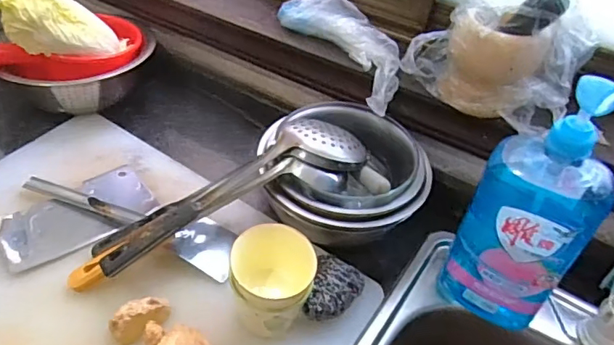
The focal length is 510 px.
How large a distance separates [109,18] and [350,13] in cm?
40.3

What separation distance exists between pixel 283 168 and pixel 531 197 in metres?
0.258

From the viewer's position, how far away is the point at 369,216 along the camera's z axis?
2.041 feet

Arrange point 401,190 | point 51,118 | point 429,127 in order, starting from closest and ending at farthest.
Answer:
point 401,190
point 429,127
point 51,118

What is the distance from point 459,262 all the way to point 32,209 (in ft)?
1.700

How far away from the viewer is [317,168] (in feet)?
1.999

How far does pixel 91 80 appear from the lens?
0.753 meters

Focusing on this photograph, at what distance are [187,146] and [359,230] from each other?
311 millimetres

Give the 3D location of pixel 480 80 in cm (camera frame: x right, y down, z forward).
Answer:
(20.0, -10.9, 61.6)

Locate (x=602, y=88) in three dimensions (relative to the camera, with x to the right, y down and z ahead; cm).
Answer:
(23.7, -6.9, 43.8)

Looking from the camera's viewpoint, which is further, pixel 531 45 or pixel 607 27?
pixel 607 27

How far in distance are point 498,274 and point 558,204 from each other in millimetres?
100

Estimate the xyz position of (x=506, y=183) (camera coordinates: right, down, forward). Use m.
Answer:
(0.194, 0.009, 0.526)

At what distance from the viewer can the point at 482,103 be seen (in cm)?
63.5

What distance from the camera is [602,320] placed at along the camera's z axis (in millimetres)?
578

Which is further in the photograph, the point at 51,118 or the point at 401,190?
the point at 51,118

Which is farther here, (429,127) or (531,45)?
(429,127)

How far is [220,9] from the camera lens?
2.728ft

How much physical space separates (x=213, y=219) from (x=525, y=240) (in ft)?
1.167

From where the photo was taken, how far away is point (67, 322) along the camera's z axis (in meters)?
0.528

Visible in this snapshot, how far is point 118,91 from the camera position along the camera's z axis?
807 millimetres

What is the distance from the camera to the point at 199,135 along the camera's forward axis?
804 millimetres

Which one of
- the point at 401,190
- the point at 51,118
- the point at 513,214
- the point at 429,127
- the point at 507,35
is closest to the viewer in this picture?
the point at 513,214
